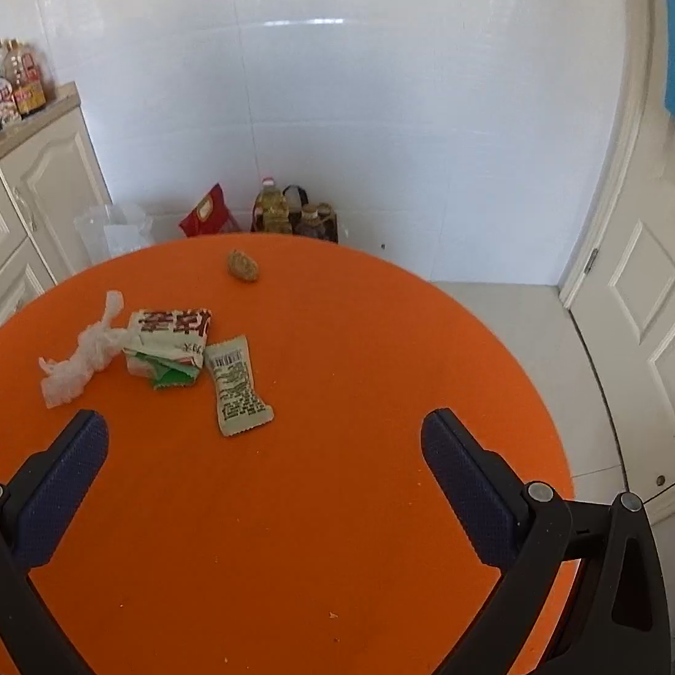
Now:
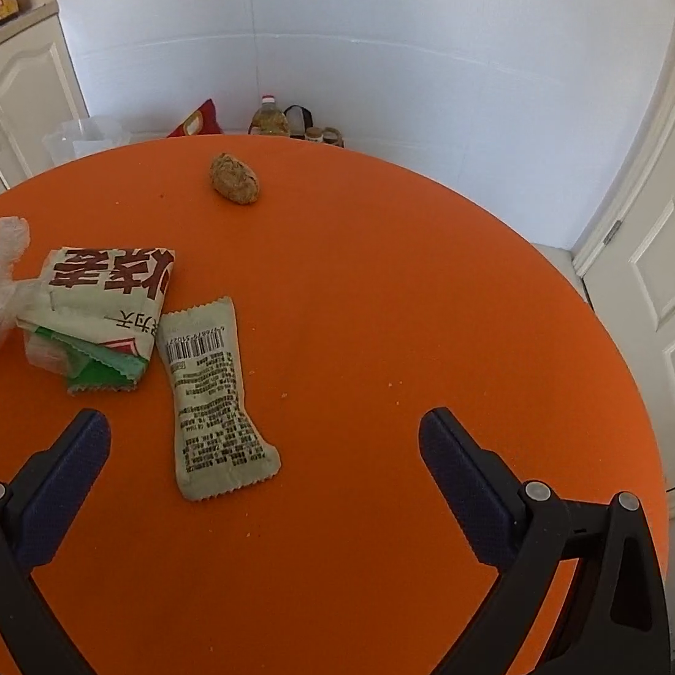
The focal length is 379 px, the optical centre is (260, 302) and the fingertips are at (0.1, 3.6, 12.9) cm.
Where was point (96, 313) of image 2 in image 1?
[169, 345]
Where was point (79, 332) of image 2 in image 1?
[161, 354]
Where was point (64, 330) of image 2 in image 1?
[152, 353]
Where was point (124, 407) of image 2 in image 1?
[187, 394]
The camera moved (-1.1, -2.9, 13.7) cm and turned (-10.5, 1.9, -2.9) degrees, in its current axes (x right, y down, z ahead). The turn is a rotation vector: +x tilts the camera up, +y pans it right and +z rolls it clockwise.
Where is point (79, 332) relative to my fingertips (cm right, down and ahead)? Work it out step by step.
Match in image 1: (161, 354)
Lens distortion: too large to triangulate
Depth ~ 14.6 cm
Right of the camera ~ -7.6 cm
Down from the camera ~ 1.3 cm
Offset = (right, down, depth) - fingertips = (-7.6, 1.3, 14.6) - (0.1, 3.6, 12.9) = (-7.7, -2.3, 1.7) cm
Is that point where the fingertips would close? no
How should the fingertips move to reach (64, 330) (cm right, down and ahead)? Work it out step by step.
Match in image 1: (152, 353)
Lens distortion: too large to triangulate
Depth ~ 14.6 cm
Right of the camera ~ -8.4 cm
Down from the camera ~ 1.2 cm
Offset = (right, down, depth) - fingertips = (-8.4, 1.2, 14.6) - (0.1, 3.6, 12.9) = (-8.5, -2.4, 1.7) cm
Is that point where the fingertips would close? no
